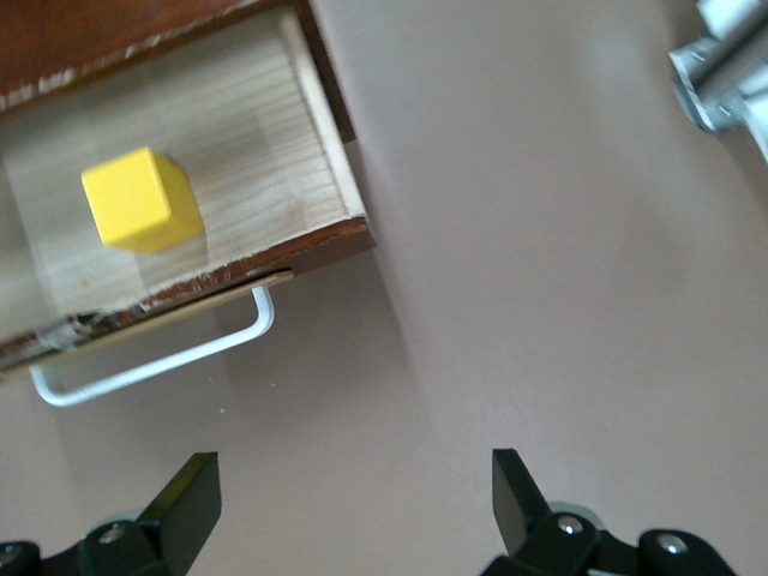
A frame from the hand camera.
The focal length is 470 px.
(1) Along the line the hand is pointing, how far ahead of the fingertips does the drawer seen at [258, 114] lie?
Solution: Around 19.8 cm to go.
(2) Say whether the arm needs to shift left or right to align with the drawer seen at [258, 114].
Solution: It's left for the drawer seen at [258, 114].
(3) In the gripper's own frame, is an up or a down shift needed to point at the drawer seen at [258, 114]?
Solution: It's up.
